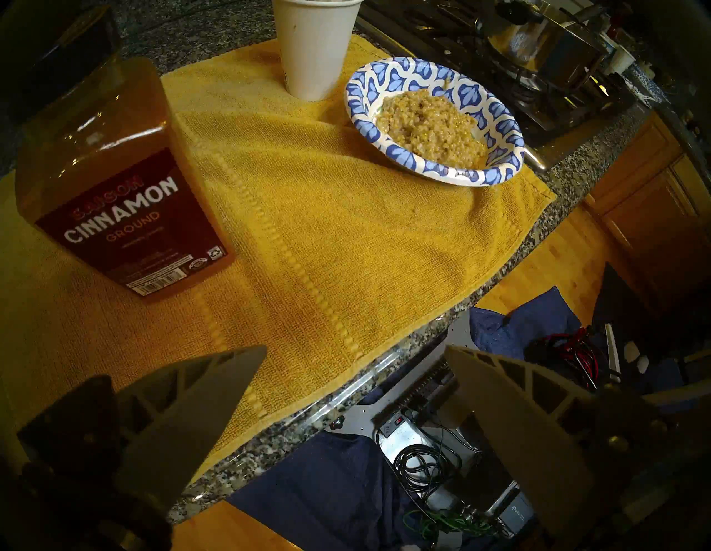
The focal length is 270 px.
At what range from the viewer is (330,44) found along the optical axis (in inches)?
8.70

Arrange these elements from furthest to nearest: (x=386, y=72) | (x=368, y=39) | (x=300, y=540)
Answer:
(x=300, y=540) > (x=368, y=39) > (x=386, y=72)

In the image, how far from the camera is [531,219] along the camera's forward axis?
256 millimetres

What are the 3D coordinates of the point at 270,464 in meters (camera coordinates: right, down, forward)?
(-0.055, 0.125, 0.164)

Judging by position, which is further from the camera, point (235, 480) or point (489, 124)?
point (489, 124)

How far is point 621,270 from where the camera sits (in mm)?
1454

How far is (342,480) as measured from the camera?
2.759ft

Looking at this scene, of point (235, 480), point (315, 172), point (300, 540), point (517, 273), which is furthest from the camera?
point (517, 273)

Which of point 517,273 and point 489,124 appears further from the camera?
point 517,273

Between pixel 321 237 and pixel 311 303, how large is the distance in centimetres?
5.5

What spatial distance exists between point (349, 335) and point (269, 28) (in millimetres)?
458

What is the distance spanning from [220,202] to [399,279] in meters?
0.158

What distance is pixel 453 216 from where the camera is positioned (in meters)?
0.243

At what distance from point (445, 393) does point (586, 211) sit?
1.622 m

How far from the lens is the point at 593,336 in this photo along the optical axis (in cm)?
110.2

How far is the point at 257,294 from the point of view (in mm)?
191

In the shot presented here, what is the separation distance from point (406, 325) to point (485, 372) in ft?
0.378

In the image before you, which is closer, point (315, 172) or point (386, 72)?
point (315, 172)

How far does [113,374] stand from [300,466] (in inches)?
34.95

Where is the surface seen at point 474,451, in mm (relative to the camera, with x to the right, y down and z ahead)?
(394, 579, 813)

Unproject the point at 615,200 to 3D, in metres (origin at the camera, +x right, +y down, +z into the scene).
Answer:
(1.540, -0.447, 1.322)

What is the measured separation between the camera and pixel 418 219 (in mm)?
237

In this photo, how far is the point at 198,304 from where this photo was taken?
18.1 cm
